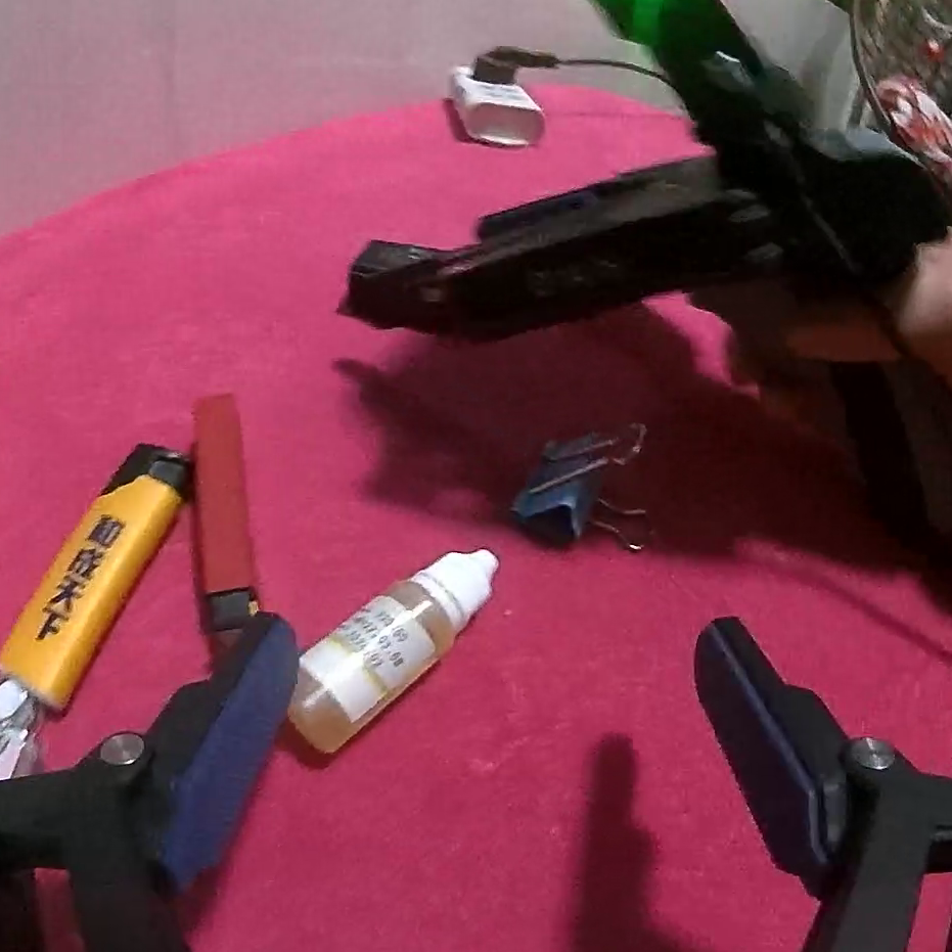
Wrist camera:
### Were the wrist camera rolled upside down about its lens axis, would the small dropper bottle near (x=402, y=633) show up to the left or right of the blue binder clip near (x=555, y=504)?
right

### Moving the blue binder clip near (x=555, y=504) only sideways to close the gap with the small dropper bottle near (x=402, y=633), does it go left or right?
left

